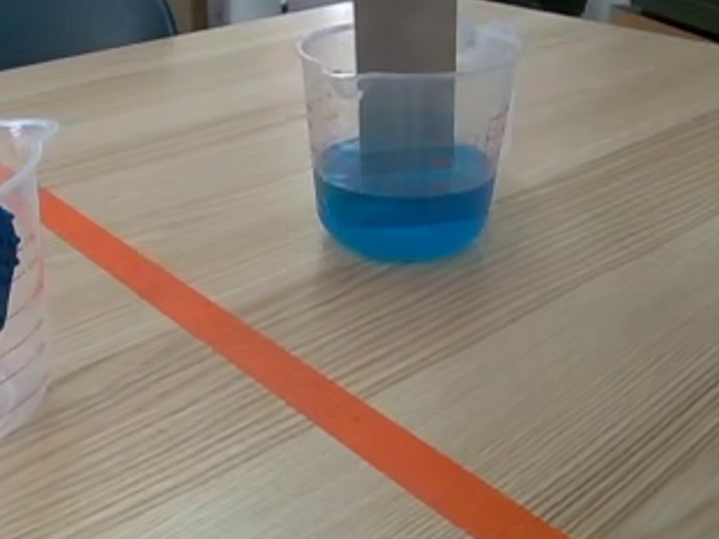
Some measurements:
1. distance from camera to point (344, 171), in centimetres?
37.4 cm.
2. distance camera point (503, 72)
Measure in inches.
14.3 in.
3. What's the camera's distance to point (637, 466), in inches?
11.1 in.
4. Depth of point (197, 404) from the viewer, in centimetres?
30.2 cm.
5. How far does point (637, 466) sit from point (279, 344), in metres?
0.130 m.
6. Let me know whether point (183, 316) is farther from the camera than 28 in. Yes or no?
No.
